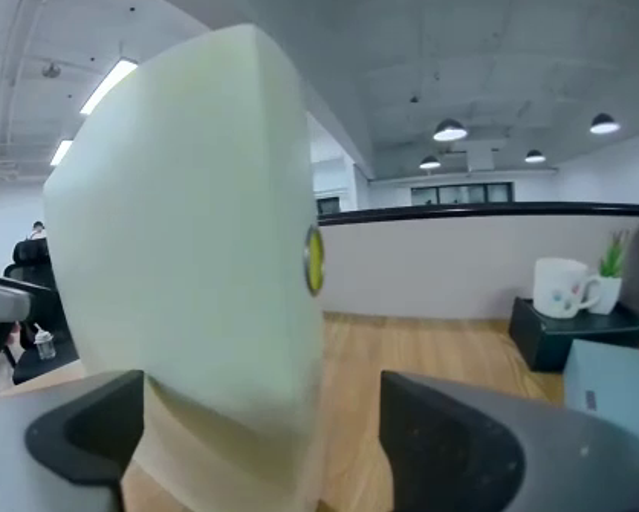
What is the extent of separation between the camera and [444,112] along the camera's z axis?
13.332ft

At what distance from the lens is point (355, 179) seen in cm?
508.3

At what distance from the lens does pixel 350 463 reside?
201 millimetres

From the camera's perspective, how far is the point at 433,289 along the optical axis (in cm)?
53.6

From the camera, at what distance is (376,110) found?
13.406 ft

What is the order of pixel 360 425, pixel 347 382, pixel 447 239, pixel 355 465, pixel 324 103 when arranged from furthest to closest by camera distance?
pixel 324 103 > pixel 447 239 > pixel 347 382 > pixel 360 425 > pixel 355 465

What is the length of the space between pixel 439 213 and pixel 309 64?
194.4cm

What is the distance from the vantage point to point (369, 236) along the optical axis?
0.56 metres

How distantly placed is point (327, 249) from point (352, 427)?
0.41m

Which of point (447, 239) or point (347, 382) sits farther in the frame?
point (447, 239)

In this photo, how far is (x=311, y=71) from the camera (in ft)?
5.64

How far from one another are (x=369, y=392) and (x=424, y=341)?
188 millimetres

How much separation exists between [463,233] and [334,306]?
0.36 m

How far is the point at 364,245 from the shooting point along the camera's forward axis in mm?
571

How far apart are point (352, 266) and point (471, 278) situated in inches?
10.98

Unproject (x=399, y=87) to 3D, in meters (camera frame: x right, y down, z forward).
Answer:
(1.492, -2.798, 3.482)

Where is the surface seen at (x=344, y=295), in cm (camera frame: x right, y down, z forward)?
(6.7, 10.2, 60.3)

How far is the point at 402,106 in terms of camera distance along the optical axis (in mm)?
3956

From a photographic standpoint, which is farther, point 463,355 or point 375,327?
point 375,327

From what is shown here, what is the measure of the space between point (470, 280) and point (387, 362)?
0.28 meters

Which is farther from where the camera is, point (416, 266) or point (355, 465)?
point (416, 266)

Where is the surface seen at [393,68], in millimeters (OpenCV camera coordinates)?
(1279, -2818, 3023)

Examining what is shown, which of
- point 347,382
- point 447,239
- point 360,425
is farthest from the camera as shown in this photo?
point 447,239
